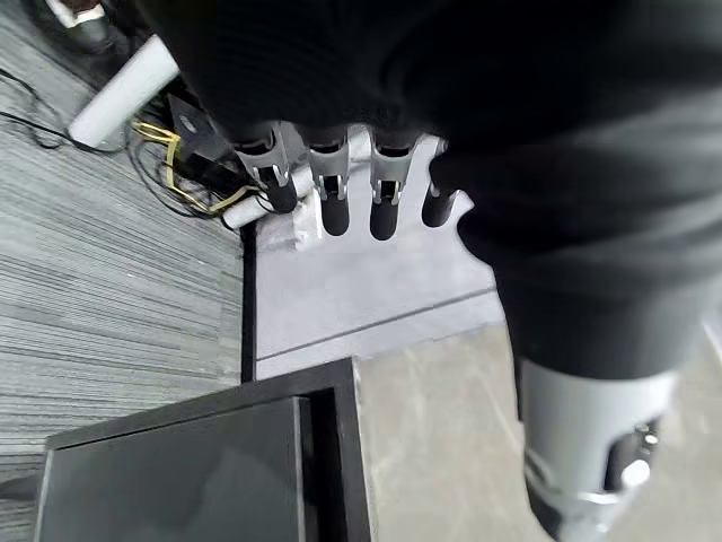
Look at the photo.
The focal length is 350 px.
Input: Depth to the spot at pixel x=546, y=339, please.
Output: 6.3 cm
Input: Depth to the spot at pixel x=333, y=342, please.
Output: 81.5 cm
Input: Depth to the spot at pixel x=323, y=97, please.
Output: 6.9 cm
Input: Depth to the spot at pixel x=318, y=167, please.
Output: 16.3 cm
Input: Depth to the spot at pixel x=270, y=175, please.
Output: 14.3 cm
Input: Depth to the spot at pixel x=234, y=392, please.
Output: 29.1 cm
